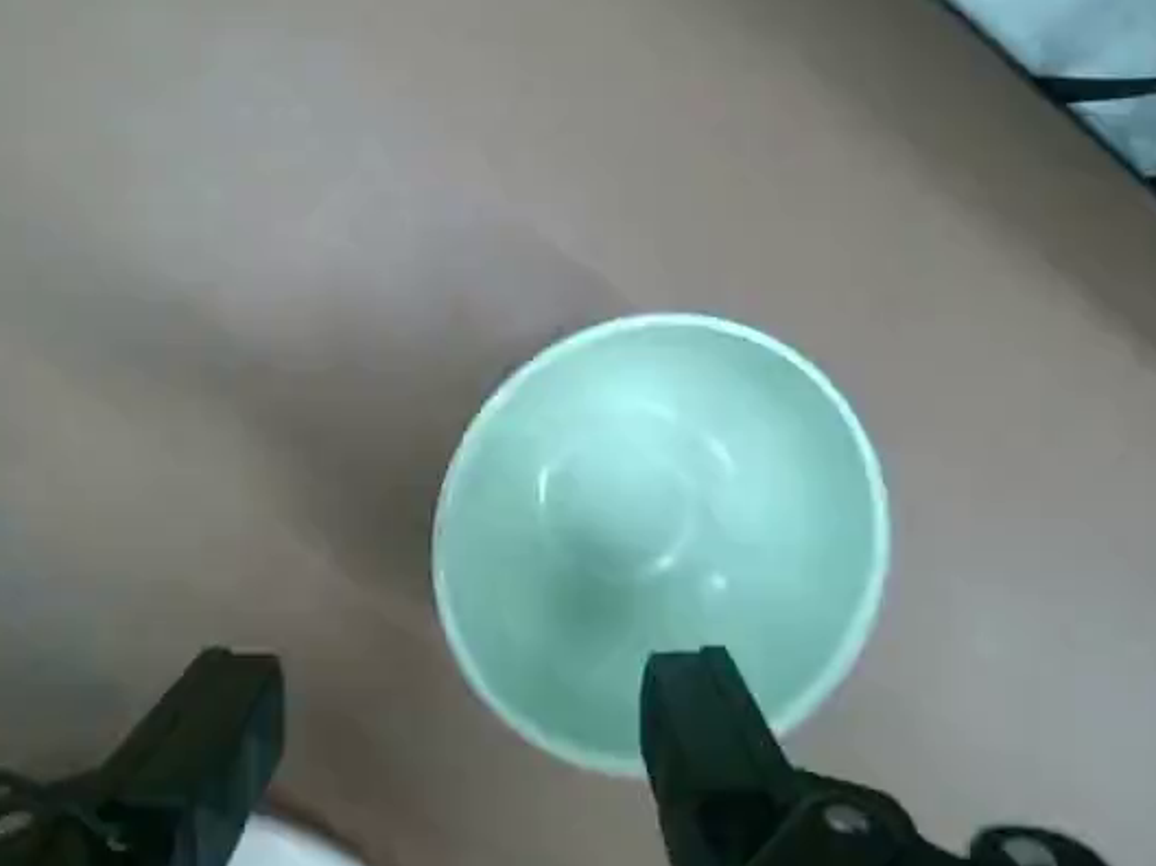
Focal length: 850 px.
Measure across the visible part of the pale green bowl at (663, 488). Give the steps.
True size ≈ 12.4 cm
Edge pixels: (437, 598), (881, 475)
Size in pixels = √((881 − 437)² + (598 − 475)²) = 461 px
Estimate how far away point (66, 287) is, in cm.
24.4
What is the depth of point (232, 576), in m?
0.258
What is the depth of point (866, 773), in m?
0.294
